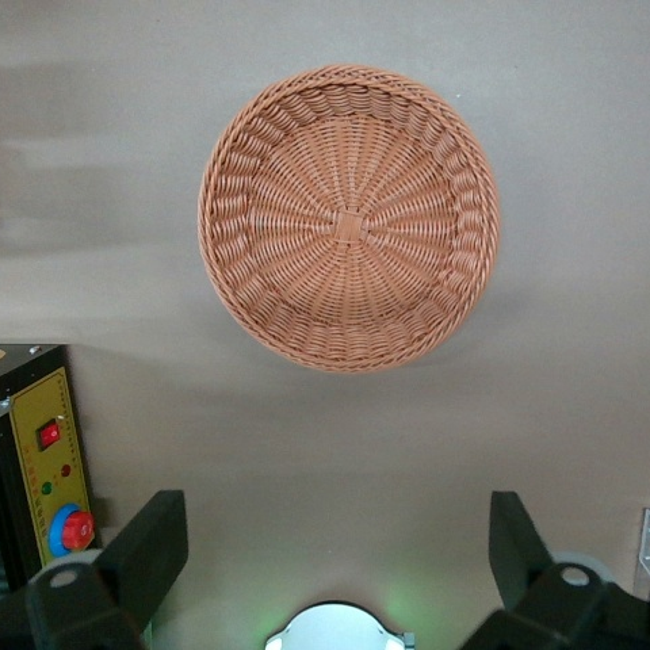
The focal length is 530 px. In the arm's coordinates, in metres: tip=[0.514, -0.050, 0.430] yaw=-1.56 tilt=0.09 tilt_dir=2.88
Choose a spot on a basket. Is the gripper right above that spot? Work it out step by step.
Basket: pixel (348, 217)
Spot straight below the gripper: (376, 285)
Offset right in the image ≈ -0.028 m
Offset up in the image ≈ 0.072 m
Image right, in the arm's axes = (cos(yaw), sin(yaw)) = (cos(-1.56), sin(-1.56)) = (0.011, -1.000)
Image up, in the arm's axes = (-sin(yaw), cos(yaw)) = (1.000, 0.011)
Move = offset right · image right + offset up · image up = -0.028 · (0.011, -1.000) + 0.072 · (1.000, 0.011) = (0.072, 0.029) m
Goal = tip + move = (0.514, -0.050) + (0.072, 0.029) = (0.586, -0.021) m
Distance to move = √(0.072² + 0.029²) = 0.078 m
Lined up (within 0.02 m)? 0.078 ≥ 0.02, so no
